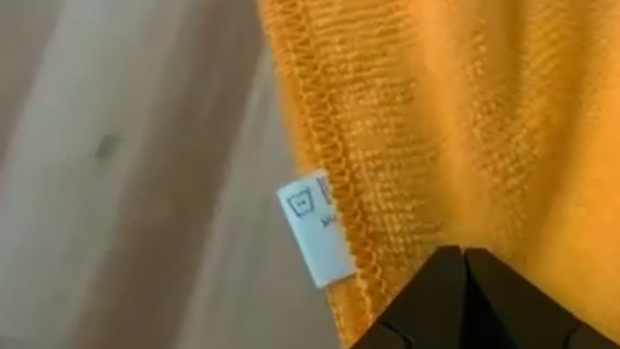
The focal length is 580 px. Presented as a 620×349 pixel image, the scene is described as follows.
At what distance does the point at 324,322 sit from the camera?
114 millimetres

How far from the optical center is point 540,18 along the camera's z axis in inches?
4.33

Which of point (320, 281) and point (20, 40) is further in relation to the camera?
point (20, 40)

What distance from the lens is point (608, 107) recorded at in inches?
4.13

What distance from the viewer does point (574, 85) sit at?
4.22 inches

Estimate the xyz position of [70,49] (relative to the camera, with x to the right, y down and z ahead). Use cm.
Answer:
(-4.8, -2.6, 13.1)

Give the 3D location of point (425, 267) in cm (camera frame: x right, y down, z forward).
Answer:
(1.8, 1.5, 9.1)

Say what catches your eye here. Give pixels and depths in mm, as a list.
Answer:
- small white label (311, 227): 111 mm

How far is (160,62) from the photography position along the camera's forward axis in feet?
0.417

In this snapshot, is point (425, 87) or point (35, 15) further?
point (35, 15)

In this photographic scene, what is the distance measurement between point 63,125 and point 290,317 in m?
0.061

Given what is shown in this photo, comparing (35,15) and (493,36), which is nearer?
(493,36)

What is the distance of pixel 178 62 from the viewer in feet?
0.415

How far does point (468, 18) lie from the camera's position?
0.362ft

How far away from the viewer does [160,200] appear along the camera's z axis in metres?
0.123

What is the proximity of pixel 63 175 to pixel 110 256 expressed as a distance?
0.019 m

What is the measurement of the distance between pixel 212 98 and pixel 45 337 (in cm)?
5.7

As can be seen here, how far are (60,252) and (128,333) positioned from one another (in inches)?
0.84
